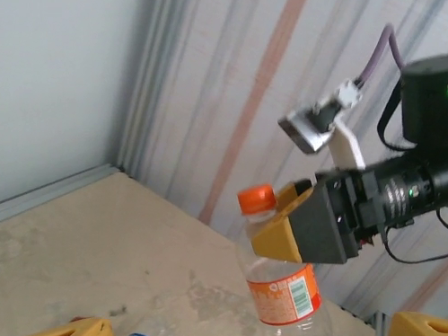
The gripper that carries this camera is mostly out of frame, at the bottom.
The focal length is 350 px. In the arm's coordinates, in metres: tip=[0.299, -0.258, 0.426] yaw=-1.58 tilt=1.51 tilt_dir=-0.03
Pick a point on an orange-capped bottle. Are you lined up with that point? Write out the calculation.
Orange-capped bottle: at (282, 298)
Where the gripper would land if it went straight down: below the picture
Gap right in the picture ~ 0.075 m
Gap up in the picture ~ 0.146 m
Picture right, in the arm's axes = (cos(yaw), sin(yaw)) = (cos(-1.58), sin(-1.58)) = (-0.009, -1.000)
Picture up, in the arm's axes = (-sin(yaw), cos(yaw)) = (1.000, -0.009)
Move = gap right * picture right + gap up * picture up = 0.075 * (-0.009, -1.000) + 0.146 * (1.000, -0.009) = (0.145, -0.076) m
New position = tip + move = (0.299, -0.258) + (0.145, -0.076) = (0.444, -0.334) m
Length of the move = sqrt(0.145**2 + (-0.076)**2) = 0.164 m
Lined up (within 0.02 m)? 0.164 >= 0.02, so no
